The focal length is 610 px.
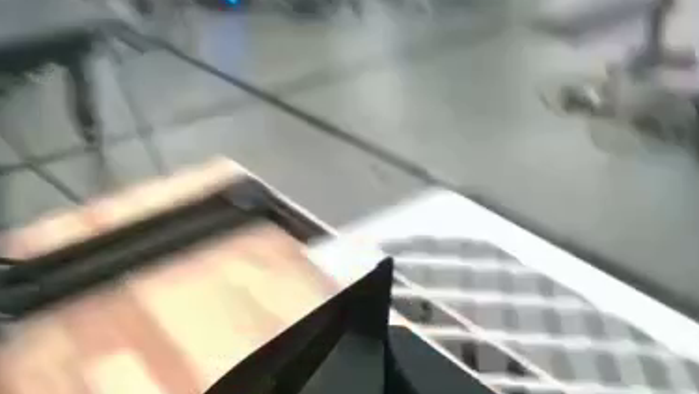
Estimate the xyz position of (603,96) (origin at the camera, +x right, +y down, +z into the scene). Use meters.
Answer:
(1.344, -0.528, 3.353)

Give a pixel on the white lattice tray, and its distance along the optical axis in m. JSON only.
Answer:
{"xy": [567, 346], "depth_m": 0.348}

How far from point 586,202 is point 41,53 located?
6.827 ft

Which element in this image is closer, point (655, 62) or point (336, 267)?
point (336, 267)

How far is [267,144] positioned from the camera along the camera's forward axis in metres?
2.929

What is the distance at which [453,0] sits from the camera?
5118 millimetres

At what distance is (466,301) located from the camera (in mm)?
382

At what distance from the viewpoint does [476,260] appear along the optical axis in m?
0.421

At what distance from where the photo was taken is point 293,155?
2824 mm

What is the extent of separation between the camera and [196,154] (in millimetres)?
2839

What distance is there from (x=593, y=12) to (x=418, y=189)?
112.66 inches

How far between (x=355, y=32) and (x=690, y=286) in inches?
121.31

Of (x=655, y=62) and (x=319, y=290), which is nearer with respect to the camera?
(x=319, y=290)

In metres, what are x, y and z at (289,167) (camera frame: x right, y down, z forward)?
(-0.268, -0.128, 2.726)

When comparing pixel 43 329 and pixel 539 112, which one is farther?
pixel 539 112

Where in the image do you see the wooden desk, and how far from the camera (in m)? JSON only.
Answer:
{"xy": [99, 372], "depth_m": 0.521}

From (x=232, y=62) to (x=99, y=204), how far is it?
11.037 ft

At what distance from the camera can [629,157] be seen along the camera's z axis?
2.792 metres

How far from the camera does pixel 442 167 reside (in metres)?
2.718
